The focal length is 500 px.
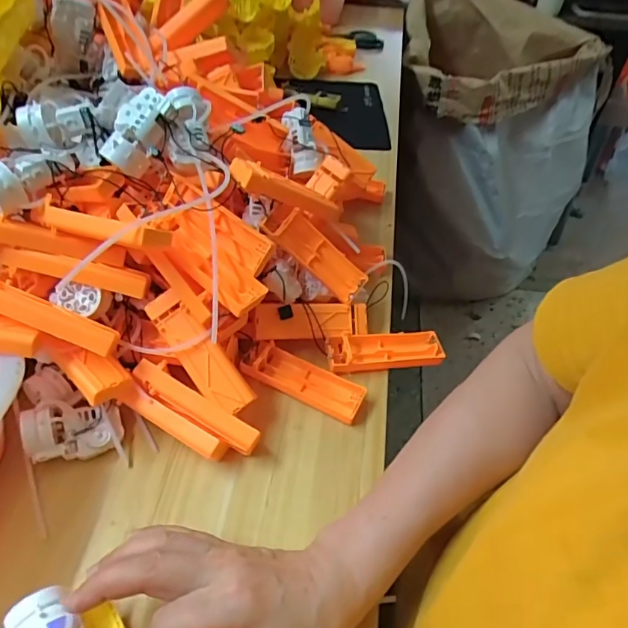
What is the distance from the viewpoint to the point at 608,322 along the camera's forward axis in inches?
10.60

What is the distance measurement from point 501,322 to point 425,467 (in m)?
1.284

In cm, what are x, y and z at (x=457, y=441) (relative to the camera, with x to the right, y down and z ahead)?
(9.5, 8.4, 33.0)

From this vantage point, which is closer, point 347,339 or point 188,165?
point 188,165

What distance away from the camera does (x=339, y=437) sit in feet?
1.354

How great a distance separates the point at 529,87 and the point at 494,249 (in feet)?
1.287

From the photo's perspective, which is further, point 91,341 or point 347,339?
point 347,339

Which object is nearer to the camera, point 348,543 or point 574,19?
point 348,543

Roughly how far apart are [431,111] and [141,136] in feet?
2.854

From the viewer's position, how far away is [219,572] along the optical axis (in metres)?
0.277

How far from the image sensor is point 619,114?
1.392 m

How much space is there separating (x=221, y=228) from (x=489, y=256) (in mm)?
1075

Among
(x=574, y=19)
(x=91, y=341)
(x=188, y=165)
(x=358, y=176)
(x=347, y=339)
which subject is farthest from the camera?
(x=574, y=19)

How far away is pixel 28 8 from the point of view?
47.4 centimetres

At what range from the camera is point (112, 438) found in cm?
38.6

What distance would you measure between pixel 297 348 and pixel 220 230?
0.424 feet

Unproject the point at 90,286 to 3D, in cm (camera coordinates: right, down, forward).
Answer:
(-17.0, -2.1, 38.0)

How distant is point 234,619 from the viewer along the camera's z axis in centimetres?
25.9

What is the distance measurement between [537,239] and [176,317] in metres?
1.226

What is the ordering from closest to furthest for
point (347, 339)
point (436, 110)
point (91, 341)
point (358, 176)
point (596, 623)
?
1. point (596, 623)
2. point (91, 341)
3. point (347, 339)
4. point (358, 176)
5. point (436, 110)

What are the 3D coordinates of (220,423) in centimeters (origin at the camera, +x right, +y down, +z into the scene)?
(-7.1, 8.3, 37.9)

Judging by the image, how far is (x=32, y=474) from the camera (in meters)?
0.372

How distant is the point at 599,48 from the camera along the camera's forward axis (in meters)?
1.138
